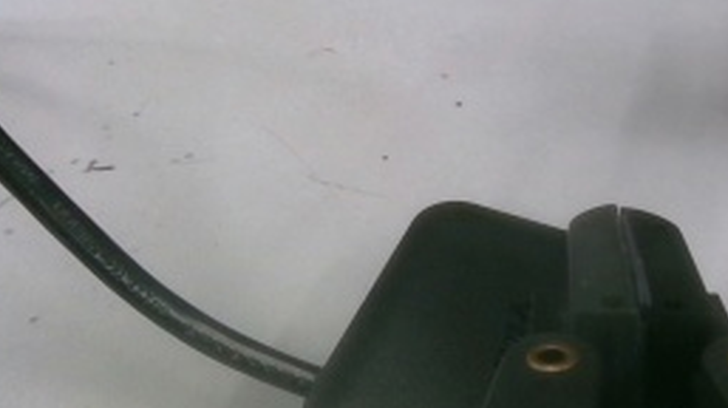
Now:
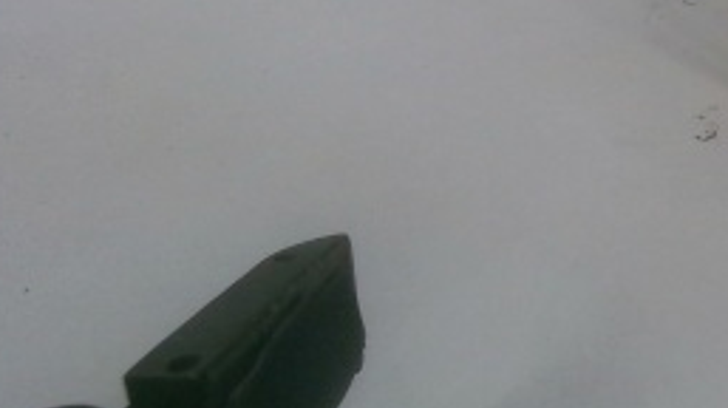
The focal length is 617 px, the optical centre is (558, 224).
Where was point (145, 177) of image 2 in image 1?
out of view
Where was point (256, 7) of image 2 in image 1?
out of view
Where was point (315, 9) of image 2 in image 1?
out of view
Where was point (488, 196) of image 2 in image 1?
out of view
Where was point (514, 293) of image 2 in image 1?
out of view
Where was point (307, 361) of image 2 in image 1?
on the gripper
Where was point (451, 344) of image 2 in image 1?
out of view
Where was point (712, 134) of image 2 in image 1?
out of view
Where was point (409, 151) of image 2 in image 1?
out of view
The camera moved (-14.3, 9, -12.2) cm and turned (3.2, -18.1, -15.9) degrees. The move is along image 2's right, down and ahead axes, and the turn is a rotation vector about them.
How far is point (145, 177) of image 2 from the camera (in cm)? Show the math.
Same point in image 1: out of view, so can't triangulate
Depth by eye ≈ 18.9 cm
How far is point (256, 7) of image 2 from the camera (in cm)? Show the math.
Same point in image 1: out of view, so can't triangulate
Depth by eye ≈ 26.9 cm
